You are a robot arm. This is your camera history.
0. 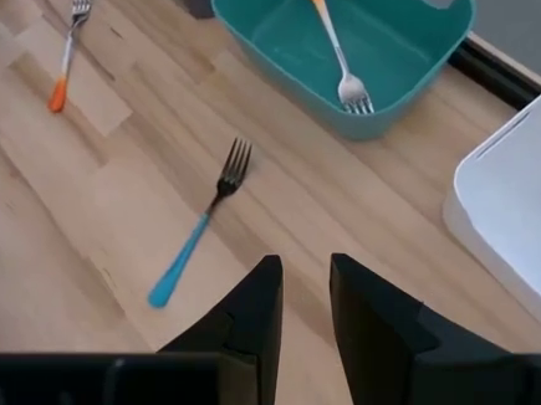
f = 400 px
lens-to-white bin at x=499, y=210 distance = 0.336 meters
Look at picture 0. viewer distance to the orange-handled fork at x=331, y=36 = 0.388 meters
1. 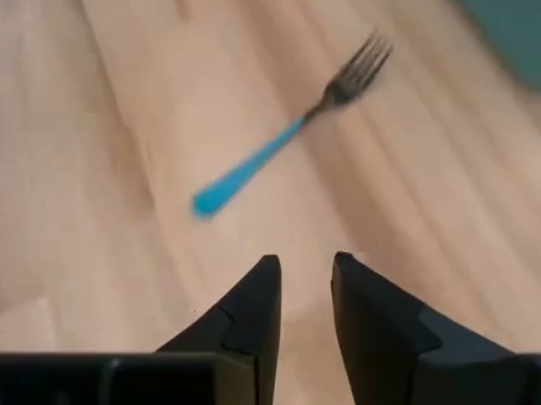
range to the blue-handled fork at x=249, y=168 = 0.280 meters
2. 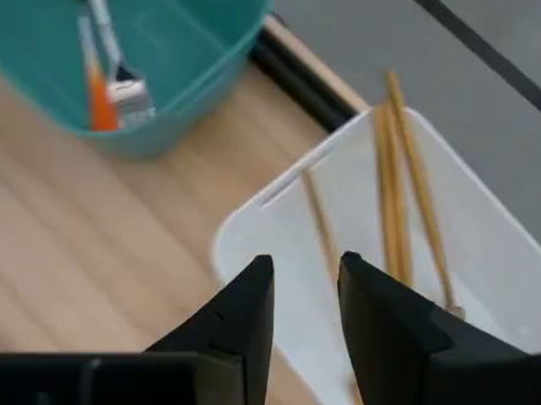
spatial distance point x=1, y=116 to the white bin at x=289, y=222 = 0.210 meters
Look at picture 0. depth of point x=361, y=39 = 0.406 meters
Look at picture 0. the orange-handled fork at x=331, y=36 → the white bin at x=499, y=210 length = 0.221 meters
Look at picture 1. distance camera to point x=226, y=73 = 0.304 meters
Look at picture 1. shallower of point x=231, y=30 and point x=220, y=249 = point x=220, y=249
